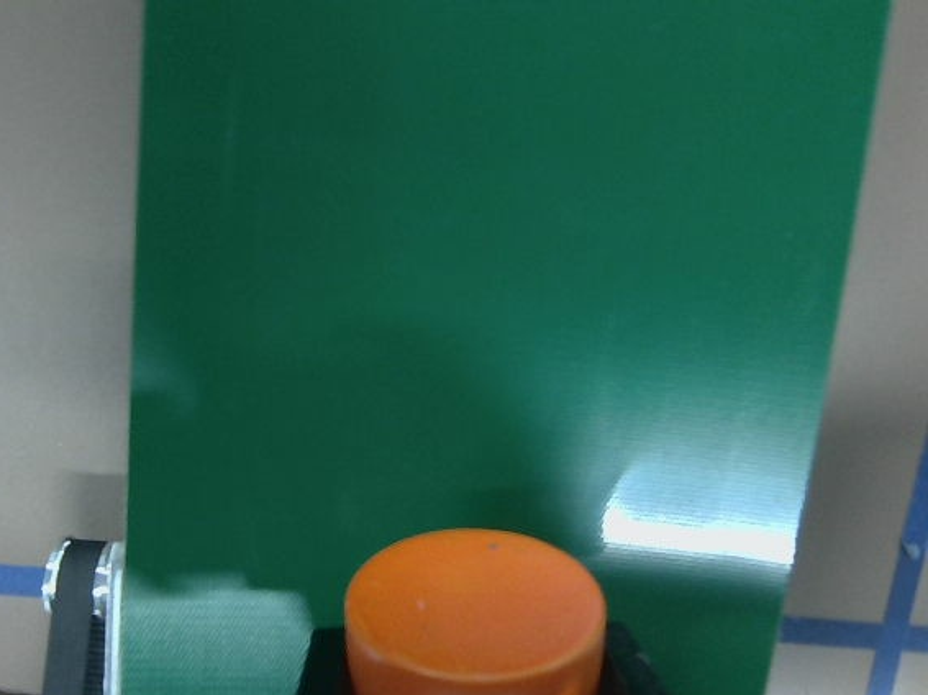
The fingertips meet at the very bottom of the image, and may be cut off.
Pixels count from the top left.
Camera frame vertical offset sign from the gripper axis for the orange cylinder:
up
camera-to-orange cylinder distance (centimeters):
14
